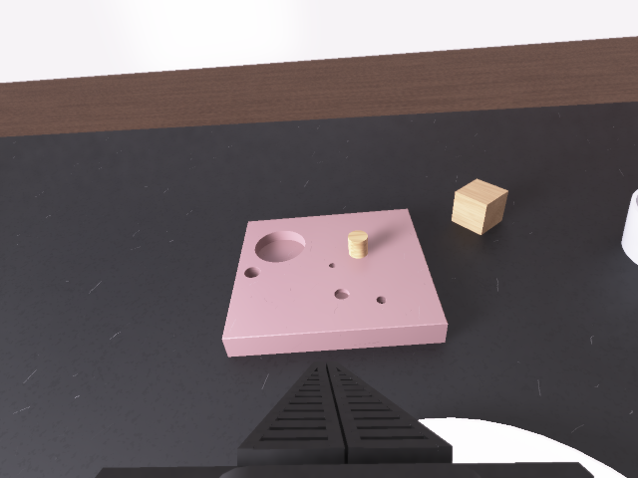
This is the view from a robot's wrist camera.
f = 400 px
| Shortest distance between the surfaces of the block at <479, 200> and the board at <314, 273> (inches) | 1.6 |
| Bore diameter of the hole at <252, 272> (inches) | 0.5 |
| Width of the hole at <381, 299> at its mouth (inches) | 0.3 |
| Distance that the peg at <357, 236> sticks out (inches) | 0.6 |
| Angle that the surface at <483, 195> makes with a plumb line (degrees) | 90 |
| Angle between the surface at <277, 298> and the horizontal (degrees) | 0 |
